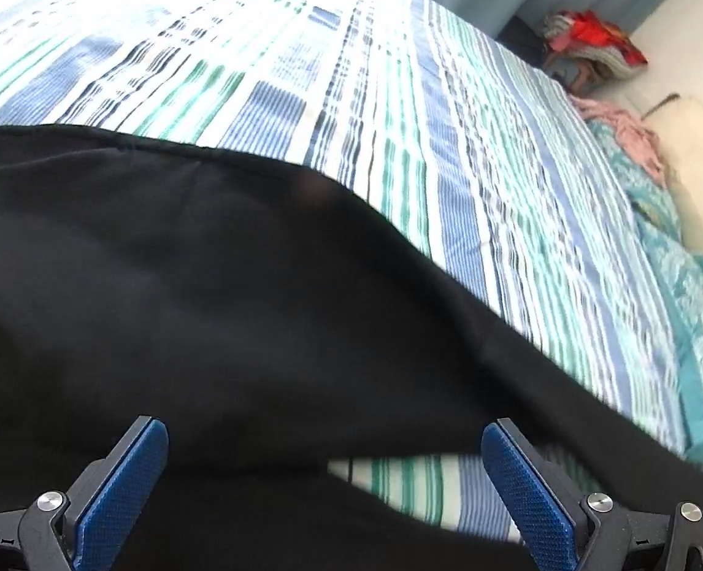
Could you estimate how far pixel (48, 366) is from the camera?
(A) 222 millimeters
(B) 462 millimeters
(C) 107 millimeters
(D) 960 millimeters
C
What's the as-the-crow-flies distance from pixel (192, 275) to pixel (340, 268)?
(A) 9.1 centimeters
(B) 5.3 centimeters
A
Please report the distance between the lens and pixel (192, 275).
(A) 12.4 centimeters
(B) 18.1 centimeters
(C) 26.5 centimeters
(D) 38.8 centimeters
B
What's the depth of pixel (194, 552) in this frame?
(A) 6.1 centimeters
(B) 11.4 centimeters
B
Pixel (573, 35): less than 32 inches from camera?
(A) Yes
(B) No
B
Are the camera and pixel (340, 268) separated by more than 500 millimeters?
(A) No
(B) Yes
A
